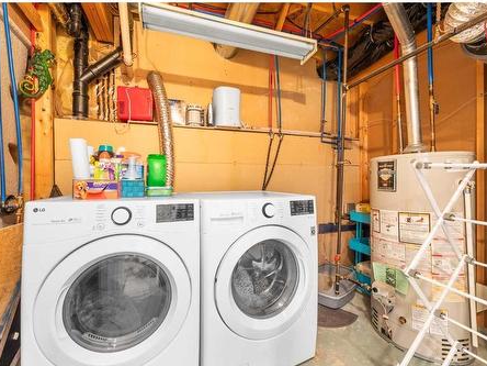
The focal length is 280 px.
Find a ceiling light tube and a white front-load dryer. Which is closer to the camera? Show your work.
Ceiling light tube: at (225, 32), depth ≈ 148.1 cm
White front-load dryer: at (111, 283), depth ≈ 119.1 cm
Depths: 119.1 < 148.1
Closer to the camera: white front-load dryer
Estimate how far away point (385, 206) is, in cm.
159.2
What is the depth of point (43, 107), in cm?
167.2
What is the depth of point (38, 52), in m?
1.631
